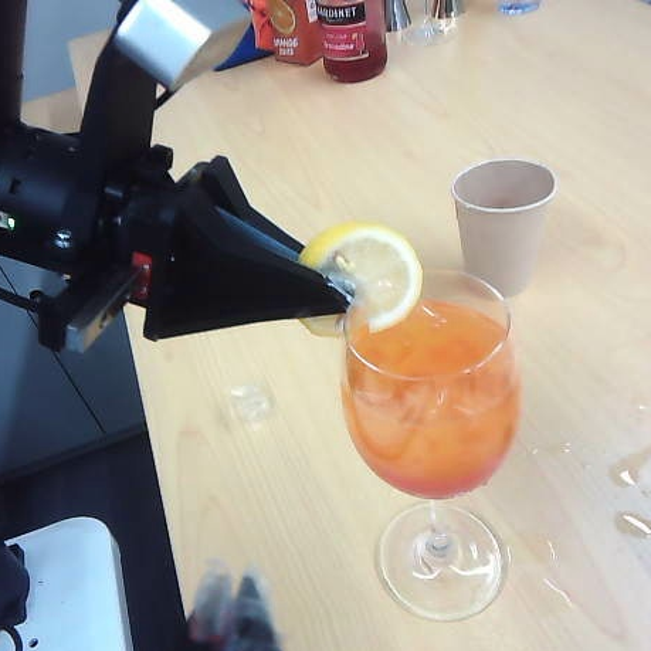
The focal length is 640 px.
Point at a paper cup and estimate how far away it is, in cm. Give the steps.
Location: (504, 195)
Opposite edges: (456, 211), (541, 235)
Size in pixels = √((541 - 456)² + (235 - 211)²) = 88 px
True size ≈ 6.7 cm
Distance = focal length × true size / size in pixels = 640 × 6.7 / 88 = 48.7 cm
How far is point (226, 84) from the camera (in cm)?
95.8
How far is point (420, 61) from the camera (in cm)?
89.4
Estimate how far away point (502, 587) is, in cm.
37.1
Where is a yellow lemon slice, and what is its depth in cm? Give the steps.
Location: (368, 258)
Opposite edges: (330, 228), (412, 307)
Size in pixels = √((412 - 330)² + (307 - 228)²) = 114 px
True size ≈ 4.7 cm
Distance = focal length × true size / size in pixels = 640 × 4.7 / 114 = 26.4 cm
